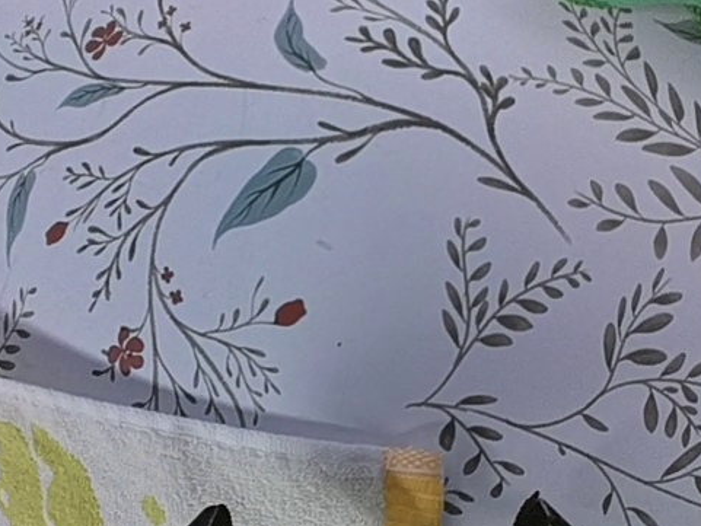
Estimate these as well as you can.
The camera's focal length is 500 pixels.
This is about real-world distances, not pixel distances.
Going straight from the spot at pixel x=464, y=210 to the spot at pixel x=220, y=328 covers 7 cm.
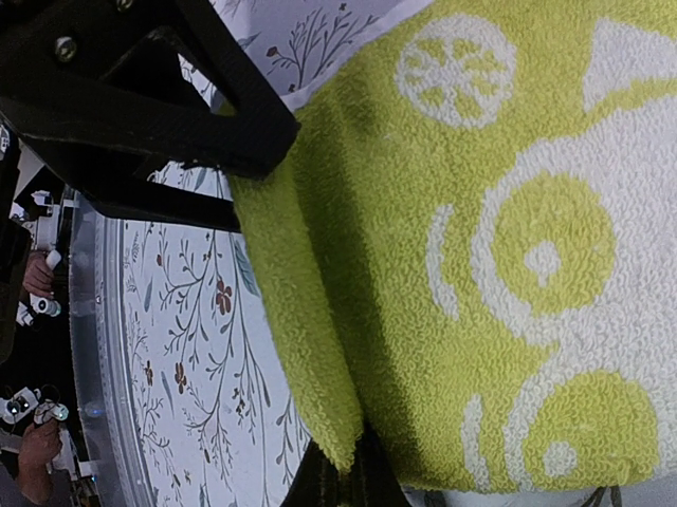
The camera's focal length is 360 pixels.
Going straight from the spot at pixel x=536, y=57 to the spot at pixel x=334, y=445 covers 9 cm.
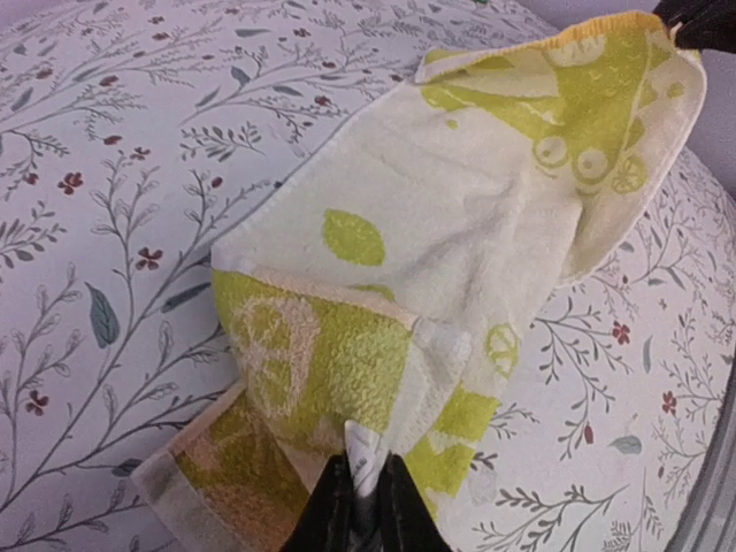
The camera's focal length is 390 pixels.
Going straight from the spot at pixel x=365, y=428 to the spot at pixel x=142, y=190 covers 18 cm.
